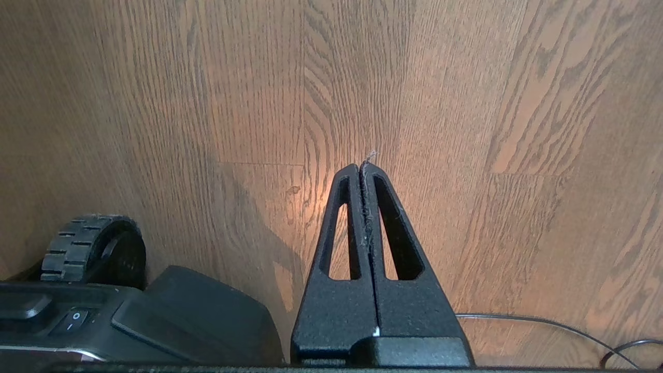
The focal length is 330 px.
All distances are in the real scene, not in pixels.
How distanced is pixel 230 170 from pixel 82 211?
245 millimetres

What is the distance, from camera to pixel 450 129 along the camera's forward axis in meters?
0.426

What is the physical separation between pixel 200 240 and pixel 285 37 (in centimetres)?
32.3

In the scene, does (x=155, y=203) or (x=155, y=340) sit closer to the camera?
(x=155, y=340)

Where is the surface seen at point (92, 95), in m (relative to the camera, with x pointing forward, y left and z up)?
(0.424, 0.305, 0.119)

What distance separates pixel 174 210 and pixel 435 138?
1.266ft

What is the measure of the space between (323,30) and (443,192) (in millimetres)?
262

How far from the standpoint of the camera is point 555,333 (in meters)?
0.582

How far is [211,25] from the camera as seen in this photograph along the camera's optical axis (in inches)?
15.07

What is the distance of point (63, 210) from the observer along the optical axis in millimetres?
501

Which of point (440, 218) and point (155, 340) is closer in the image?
point (155, 340)

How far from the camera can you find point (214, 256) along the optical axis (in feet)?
1.740

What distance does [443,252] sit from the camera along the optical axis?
0.506 metres

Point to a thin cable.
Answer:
[542, 320]

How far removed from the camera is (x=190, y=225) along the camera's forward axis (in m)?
0.507

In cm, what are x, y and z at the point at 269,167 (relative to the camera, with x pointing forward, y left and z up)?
(45.9, 8.7, 3.0)

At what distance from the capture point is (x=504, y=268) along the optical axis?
51.8 cm
